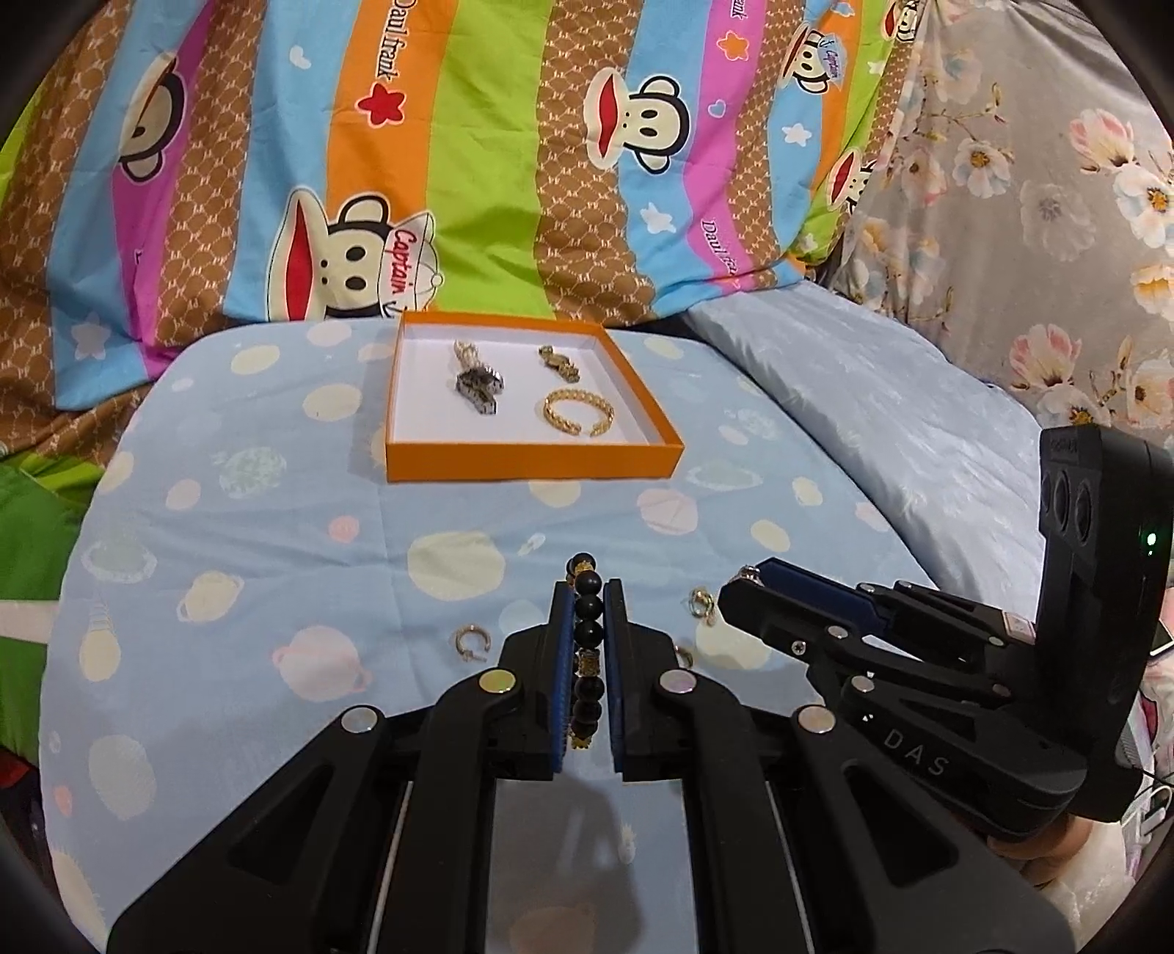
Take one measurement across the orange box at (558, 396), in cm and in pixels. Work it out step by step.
Physical span ≈ 21.6 cm
Edge pixels: (389, 396), (652, 396)
Span in pixels = 652 - 389 = 263 px
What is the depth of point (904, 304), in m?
0.95
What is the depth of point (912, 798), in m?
0.04
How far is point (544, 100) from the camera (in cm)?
47.0
